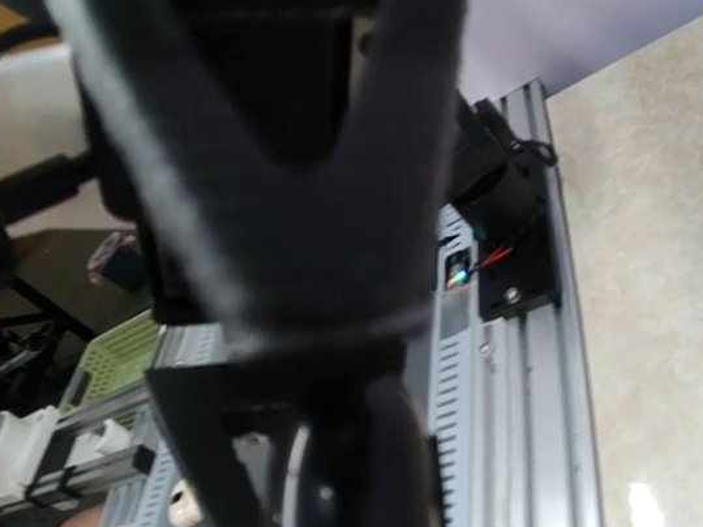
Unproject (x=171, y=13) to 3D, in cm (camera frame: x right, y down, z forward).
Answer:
(-1.8, -2.6, 6.4)

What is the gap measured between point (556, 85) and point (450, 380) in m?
0.38

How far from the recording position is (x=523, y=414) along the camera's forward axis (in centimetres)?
45.0

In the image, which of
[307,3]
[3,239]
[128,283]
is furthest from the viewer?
[128,283]

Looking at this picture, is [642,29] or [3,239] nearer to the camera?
[3,239]

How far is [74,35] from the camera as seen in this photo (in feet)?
0.24

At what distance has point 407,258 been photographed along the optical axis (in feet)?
0.17

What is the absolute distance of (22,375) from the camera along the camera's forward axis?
3236mm

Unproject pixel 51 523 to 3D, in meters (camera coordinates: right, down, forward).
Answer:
(-0.407, 0.356, 0.827)

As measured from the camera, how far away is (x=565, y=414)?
0.43m

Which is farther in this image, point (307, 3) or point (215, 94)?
point (307, 3)

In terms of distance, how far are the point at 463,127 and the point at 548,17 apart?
27.8 centimetres

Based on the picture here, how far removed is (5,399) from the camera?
3.22m

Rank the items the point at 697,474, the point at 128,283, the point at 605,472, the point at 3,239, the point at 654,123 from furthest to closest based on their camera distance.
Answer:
the point at 128,283 > the point at 654,123 > the point at 605,472 > the point at 697,474 > the point at 3,239

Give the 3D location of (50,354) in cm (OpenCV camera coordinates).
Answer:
(-155.8, 47.4, 324.9)

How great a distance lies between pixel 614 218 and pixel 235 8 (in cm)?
47.5

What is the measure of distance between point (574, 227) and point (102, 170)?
1.551ft

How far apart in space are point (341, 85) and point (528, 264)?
42.0 cm

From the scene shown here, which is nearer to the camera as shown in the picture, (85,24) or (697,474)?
(85,24)

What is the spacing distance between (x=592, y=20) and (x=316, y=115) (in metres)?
0.62

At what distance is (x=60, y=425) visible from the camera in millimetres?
929

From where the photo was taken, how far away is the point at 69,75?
0.14 metres

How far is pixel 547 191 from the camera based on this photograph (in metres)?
0.57
